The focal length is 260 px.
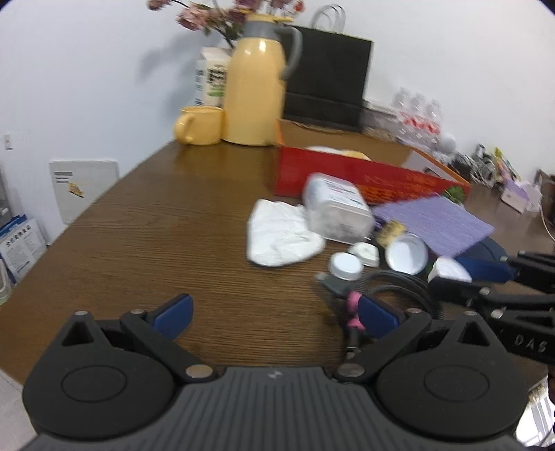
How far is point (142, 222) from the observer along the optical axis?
10.39 inches

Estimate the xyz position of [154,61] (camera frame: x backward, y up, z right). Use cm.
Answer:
(-64.2, 55.6, -39.9)

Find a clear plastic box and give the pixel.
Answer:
(336, 207)

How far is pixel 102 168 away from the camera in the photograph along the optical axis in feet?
2.729

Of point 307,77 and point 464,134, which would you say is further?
point 464,134

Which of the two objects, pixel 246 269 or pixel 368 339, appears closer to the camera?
pixel 368 339

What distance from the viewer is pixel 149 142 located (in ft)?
2.612

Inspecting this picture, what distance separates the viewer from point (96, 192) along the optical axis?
0.885m

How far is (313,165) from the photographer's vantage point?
32.4cm

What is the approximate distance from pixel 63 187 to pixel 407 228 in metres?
1.280

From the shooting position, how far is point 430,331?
0.263 feet

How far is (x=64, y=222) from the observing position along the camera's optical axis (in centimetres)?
96.8

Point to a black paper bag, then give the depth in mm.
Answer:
[329,72], 585 mm

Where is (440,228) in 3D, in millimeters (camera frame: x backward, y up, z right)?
(-231, 3, 171)

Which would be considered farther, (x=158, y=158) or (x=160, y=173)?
(x=158, y=158)

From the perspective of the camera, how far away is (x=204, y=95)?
55.9 centimetres

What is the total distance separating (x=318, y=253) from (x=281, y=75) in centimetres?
42.0

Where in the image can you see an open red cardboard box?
[347,177]

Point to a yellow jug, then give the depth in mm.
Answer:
(255, 90), 488 mm

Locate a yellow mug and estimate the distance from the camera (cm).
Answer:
(201, 124), 50.1 cm

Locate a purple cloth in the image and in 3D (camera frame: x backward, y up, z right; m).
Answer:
(433,222), at (-0.246, 0.011, 0.171)

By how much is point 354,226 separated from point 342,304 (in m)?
0.097

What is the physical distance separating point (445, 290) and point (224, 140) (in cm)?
54.8
